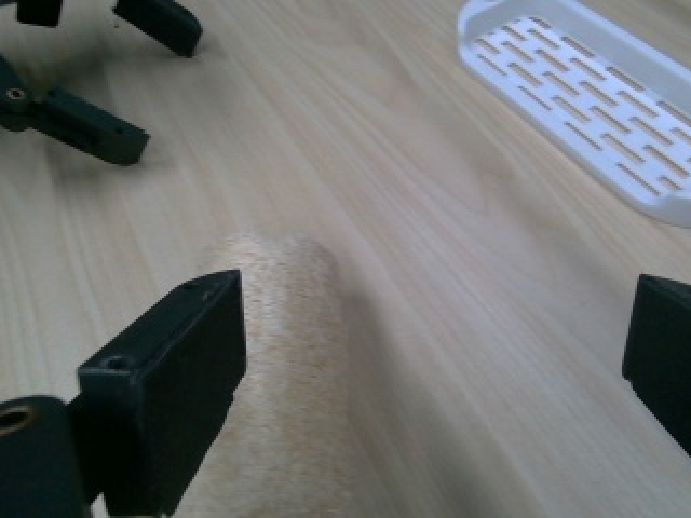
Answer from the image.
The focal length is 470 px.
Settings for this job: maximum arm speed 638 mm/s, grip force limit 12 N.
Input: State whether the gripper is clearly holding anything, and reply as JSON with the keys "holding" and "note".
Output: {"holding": null, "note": "The jaws are open, with a tan, rough-textured object near the left one; contact is not clear."}
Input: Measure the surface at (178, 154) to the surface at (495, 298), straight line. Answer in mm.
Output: They're about 165 millimetres apart.
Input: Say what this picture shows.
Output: A close view from a gripper shows a tan, rough-textured cylindrical object and a white slotted tray on a light wood-grain surface, with black gripper parts at the edges.
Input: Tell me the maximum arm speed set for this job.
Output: The maximum arm speed is 638 mm/s.
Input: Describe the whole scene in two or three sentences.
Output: Two black gripper jaws stand open over a pale wood-grain surface, with a tan, rough-textured cylindrical object near the left jaw. A white tray with rows of slots lies at the upper right. More black mechanical parts are visible at the upper left.
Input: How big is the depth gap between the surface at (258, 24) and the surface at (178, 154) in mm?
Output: Roughly 49 millimetres.
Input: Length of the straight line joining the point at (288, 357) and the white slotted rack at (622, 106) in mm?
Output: Around 197 millimetres.
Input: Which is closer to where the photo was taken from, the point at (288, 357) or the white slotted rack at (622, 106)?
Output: The point at (288, 357) is closer to the camera.
